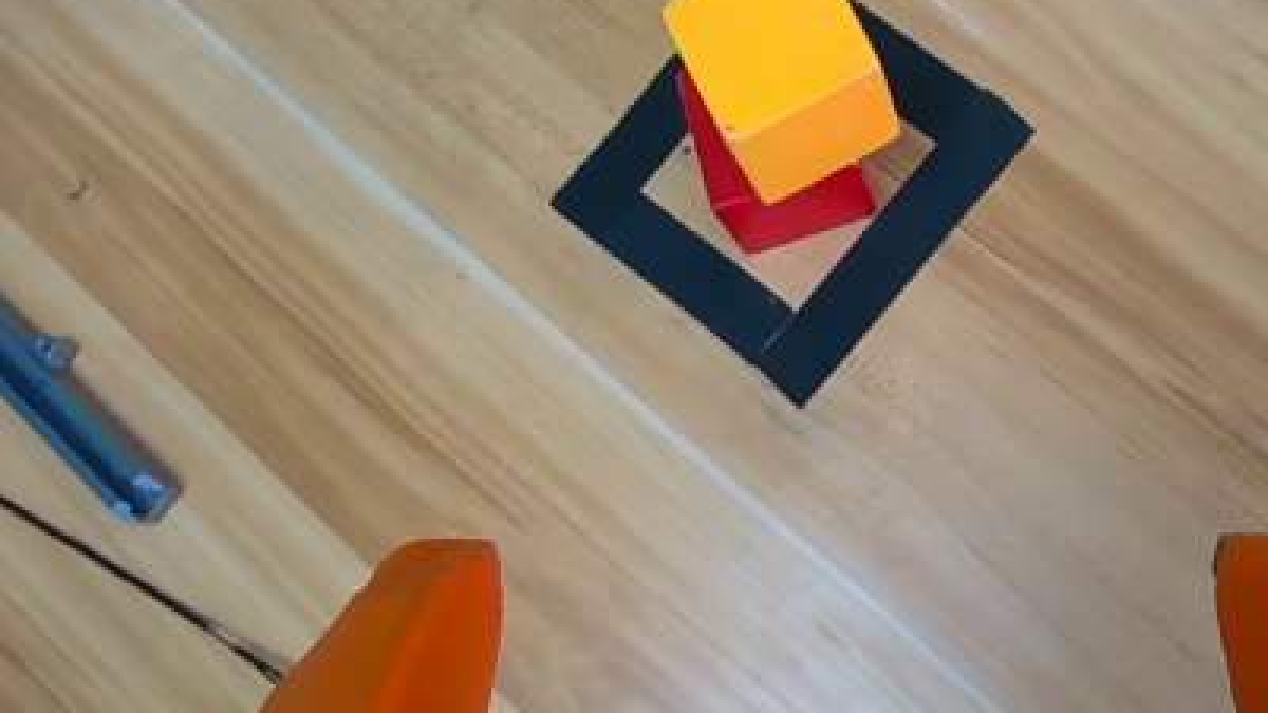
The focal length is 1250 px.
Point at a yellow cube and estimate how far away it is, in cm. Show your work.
Pixel: (771, 42)
Opposite edges: (709, 110), (859, 28)
Size in the image = sqrt((859 - 709)**2 + (110 - 28)**2) = 171 px
Actual size ~ 3.8 cm
Distance from the camera = focal length * actual size / size in the image = 1250 * 3.8 / 171 = 27.8 cm
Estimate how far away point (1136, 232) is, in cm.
34.0
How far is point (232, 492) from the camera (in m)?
0.385
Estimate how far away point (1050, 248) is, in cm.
34.4
